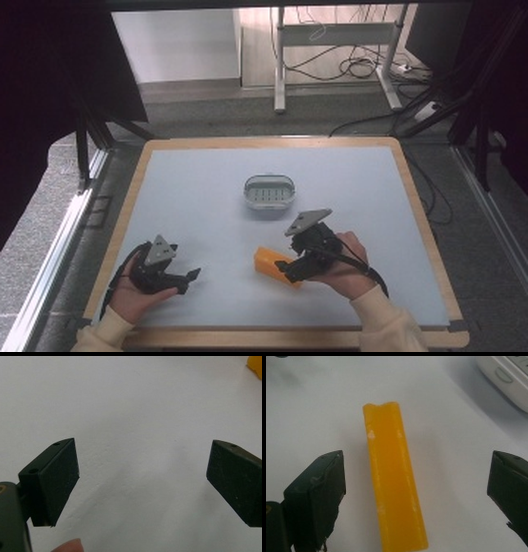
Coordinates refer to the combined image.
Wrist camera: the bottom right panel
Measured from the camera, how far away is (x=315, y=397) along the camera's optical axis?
236 mm

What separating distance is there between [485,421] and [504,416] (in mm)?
25

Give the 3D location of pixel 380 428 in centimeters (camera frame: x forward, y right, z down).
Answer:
(15.7, -1.2, -1.9)

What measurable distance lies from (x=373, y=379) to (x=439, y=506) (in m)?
0.164

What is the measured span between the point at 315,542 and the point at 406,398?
0.199m

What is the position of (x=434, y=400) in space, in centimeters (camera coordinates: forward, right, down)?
(24.1, 4.4, -6.3)

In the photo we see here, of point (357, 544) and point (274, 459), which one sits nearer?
point (357, 544)

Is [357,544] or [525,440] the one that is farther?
[525,440]

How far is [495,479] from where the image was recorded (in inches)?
3.58

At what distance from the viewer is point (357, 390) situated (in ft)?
0.792

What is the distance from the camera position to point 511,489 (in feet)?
0.265

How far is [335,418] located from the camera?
0.228m

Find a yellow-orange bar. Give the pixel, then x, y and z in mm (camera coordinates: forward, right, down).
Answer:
[396, 481], at (146, -1, 19)

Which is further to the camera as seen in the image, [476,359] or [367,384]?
[367,384]

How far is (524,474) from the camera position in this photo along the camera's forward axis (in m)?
0.075

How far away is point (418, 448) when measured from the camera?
0.717ft

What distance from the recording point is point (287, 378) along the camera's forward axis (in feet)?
0.798

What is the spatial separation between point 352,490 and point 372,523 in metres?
0.036
